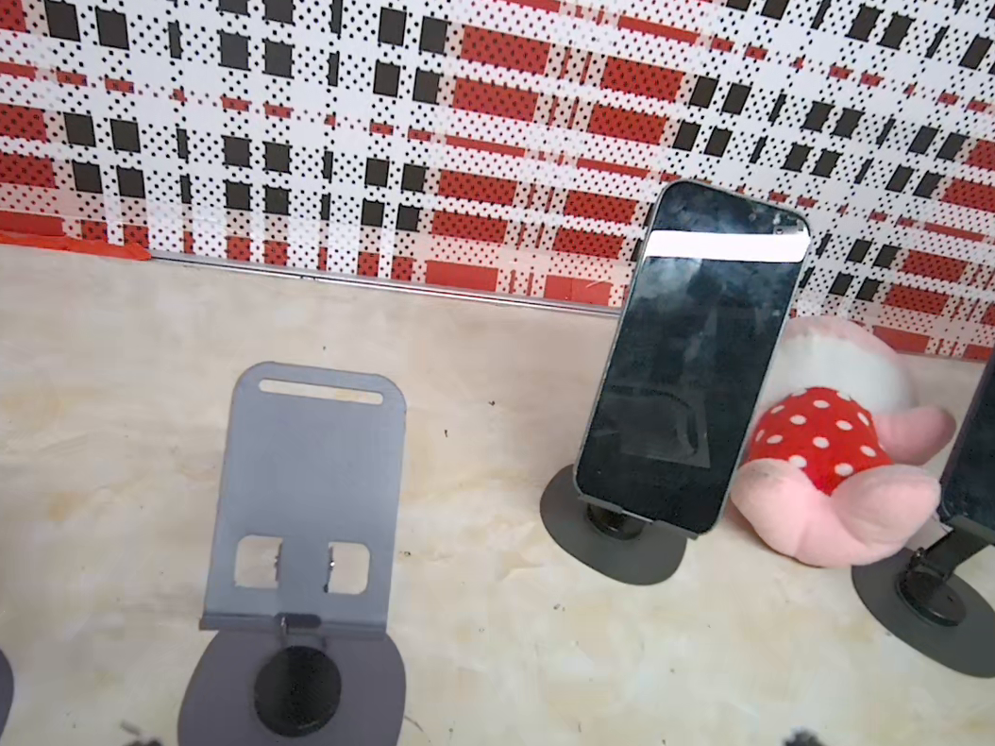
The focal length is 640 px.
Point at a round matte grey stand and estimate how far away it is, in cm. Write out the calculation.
Pixel: (642, 558)
Endpoints: (543, 493), (673, 573)
Size in the image = √((673 - 543)² + (573 - 493)²) = 153 px
Physical size ≈ 8.0 cm
Distance = focal length × physical size / size in the image = 640 × 8.0 / 153 = 33.5 cm
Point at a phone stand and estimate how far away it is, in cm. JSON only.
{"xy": [296, 692], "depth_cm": 24.7}
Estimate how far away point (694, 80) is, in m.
0.520
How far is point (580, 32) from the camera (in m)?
0.488
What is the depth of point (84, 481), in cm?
31.1
